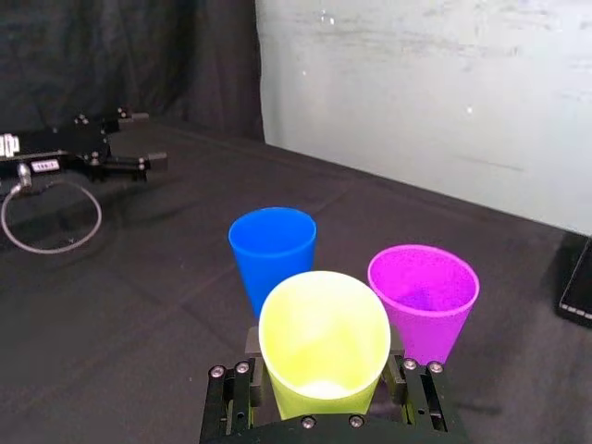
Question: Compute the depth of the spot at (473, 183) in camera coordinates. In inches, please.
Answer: About 27.8 in

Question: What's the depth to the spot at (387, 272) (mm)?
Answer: About 246 mm

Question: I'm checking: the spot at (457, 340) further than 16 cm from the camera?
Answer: Yes

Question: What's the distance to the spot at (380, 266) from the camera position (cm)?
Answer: About 23.9 cm

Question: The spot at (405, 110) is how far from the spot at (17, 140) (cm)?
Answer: About 64.4 cm

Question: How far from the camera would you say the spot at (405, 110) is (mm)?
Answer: About 738 mm

